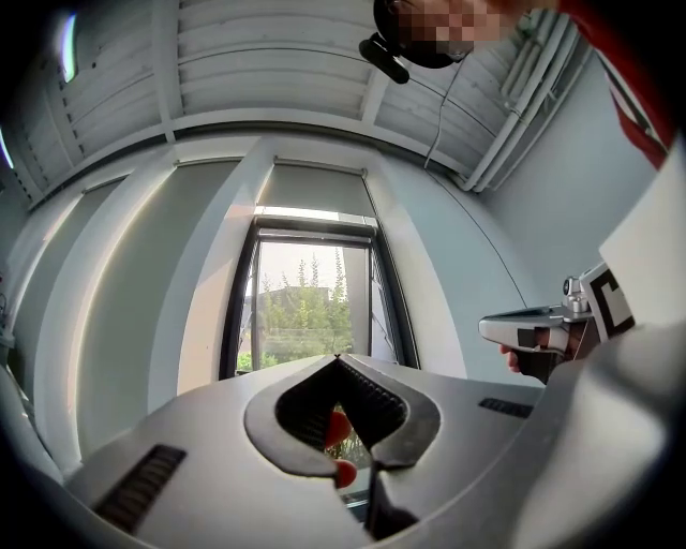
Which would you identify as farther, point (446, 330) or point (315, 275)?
point (315, 275)

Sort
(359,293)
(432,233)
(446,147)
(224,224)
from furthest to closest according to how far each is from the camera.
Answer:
(446,147), (359,293), (432,233), (224,224)

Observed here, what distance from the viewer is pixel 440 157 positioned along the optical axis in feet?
3.964

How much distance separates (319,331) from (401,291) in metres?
0.510

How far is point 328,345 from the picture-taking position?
904 millimetres

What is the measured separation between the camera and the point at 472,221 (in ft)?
3.152

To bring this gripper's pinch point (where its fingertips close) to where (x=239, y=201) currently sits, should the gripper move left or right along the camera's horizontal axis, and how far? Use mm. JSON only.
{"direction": "left", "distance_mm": 422}

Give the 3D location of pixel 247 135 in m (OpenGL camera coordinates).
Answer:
(-0.707, 1.045, -0.889)

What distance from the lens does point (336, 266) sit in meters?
0.980

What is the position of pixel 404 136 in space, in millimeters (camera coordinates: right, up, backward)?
(536, 1167, -1073)

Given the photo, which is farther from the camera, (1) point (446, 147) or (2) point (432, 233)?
(1) point (446, 147)

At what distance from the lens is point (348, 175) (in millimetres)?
1211

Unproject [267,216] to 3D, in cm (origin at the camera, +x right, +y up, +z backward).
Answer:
(-40.5, 32.2, -81.7)

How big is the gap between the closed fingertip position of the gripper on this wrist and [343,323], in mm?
876

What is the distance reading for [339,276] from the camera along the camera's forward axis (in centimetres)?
98.1

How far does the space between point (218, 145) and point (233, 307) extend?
1.277 meters

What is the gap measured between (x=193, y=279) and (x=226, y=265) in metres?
0.197

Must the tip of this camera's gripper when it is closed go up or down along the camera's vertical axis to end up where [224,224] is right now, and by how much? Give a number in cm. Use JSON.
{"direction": "up", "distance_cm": 22.1}

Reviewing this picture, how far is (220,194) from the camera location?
0.505 m

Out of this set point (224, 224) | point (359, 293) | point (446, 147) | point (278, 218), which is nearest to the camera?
point (224, 224)

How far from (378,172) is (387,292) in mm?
840

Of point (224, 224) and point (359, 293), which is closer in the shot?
point (224, 224)

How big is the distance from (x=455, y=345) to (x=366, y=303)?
59.7 centimetres

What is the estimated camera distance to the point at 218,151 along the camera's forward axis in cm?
90.2

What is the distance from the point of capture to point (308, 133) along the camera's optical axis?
1069 mm

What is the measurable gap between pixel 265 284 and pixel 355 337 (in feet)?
2.024

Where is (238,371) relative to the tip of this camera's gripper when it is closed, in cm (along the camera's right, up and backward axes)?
(-38.1, -30.0, -36.9)
